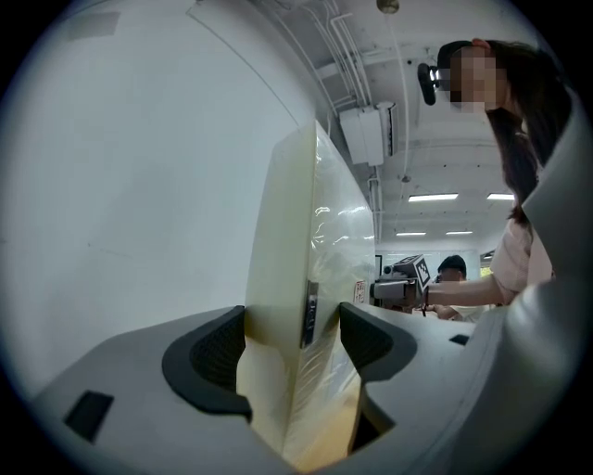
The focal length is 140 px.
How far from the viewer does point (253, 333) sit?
95 mm

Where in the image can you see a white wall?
(139, 185)

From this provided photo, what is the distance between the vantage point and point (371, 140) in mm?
1505

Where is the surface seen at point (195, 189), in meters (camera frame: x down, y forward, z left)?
(-0.147, 0.377, 0.321)

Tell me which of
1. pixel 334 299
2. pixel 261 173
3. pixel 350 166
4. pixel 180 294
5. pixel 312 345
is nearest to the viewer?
pixel 312 345

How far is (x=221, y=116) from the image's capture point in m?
0.41

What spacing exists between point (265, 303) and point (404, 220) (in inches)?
237.75

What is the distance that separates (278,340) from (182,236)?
0.43 metres

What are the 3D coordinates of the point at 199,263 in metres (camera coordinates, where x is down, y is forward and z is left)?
(0.088, 0.393, 0.312)

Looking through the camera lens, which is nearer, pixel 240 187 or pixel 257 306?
pixel 257 306

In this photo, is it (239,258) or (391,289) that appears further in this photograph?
(239,258)

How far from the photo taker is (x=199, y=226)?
1.295 feet

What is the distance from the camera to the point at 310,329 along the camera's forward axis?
0.281ft

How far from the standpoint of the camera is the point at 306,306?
85 mm

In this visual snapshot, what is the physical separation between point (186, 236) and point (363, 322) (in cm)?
47.4

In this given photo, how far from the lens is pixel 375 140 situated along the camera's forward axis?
147.8 cm

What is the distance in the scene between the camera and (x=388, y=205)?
148.92 inches

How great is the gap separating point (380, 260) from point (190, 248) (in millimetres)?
1191
